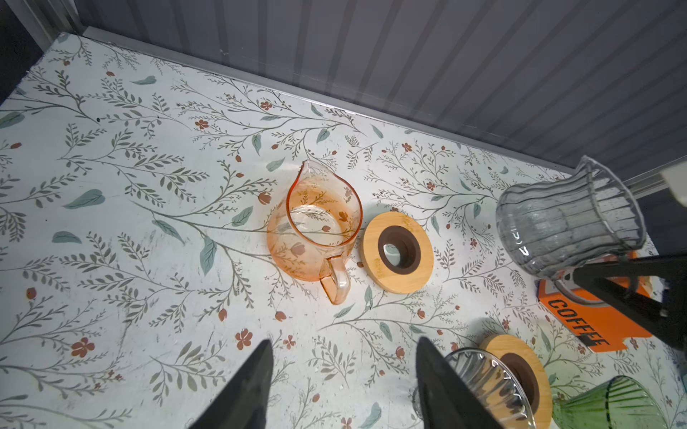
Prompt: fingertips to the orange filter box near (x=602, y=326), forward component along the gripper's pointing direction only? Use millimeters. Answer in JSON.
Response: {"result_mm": 168}

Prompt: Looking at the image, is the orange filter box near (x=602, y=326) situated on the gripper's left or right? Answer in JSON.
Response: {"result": "right"}

